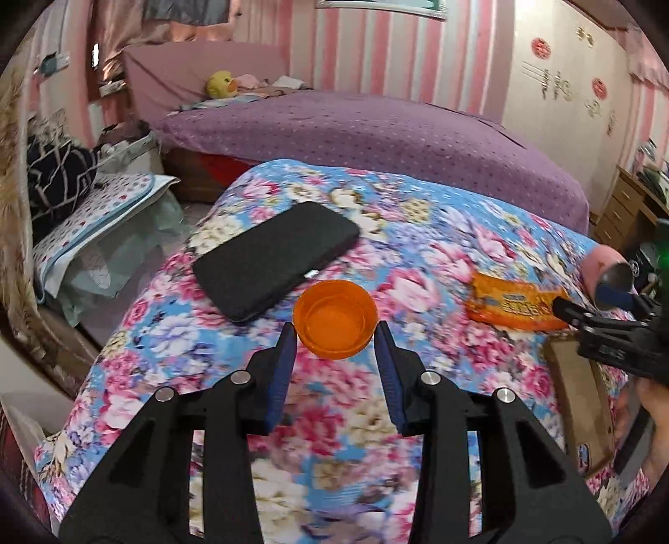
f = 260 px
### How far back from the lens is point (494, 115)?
around 1.73m

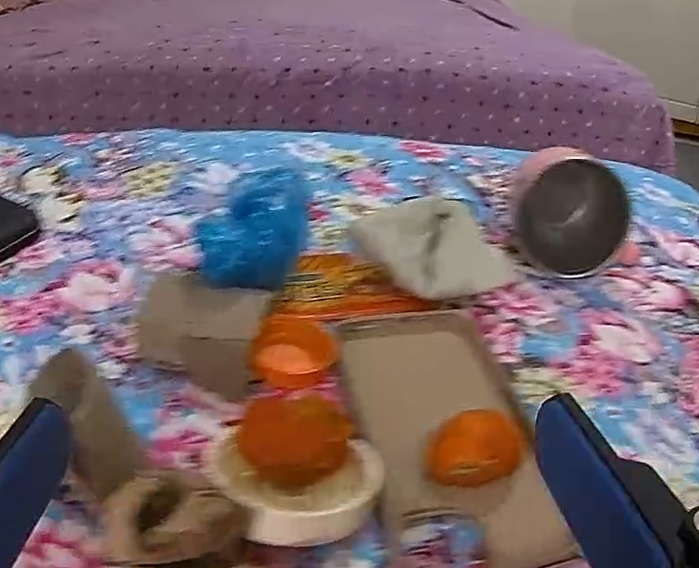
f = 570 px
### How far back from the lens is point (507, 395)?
around 0.25m

